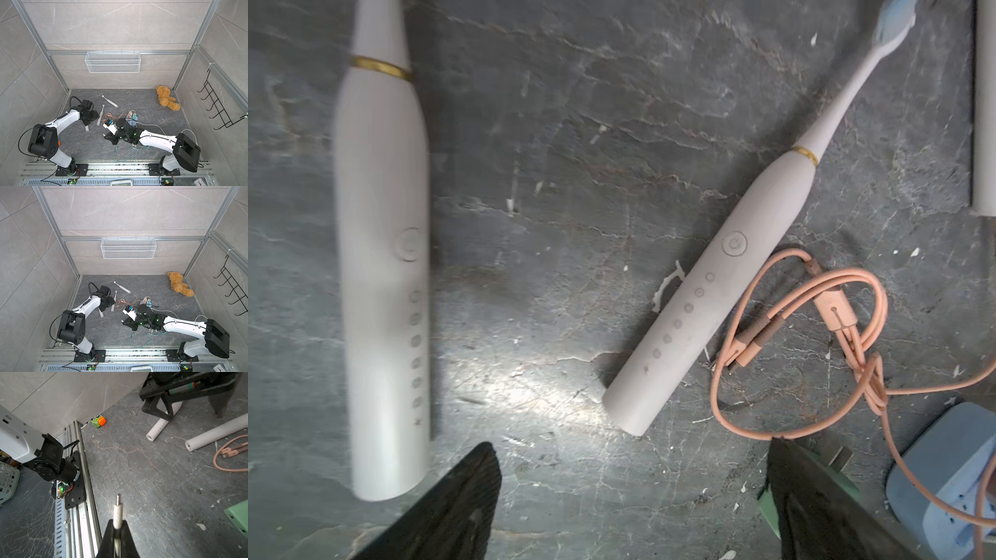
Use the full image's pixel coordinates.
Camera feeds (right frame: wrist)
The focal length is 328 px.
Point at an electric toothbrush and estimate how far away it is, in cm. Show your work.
Position in the image: (713, 293)
Edges: (741, 197), (788, 228)
Size in pixels = sqrt((788 - 741)**2 + (228 - 197)**2) = 56 px
Physical size ~ 2.4 cm
Distance from the camera = focal length * physical size / size in pixels = 328 * 2.4 / 56 = 14.1 cm
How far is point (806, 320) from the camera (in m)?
0.186
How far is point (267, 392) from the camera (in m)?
0.121
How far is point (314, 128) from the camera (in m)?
0.106
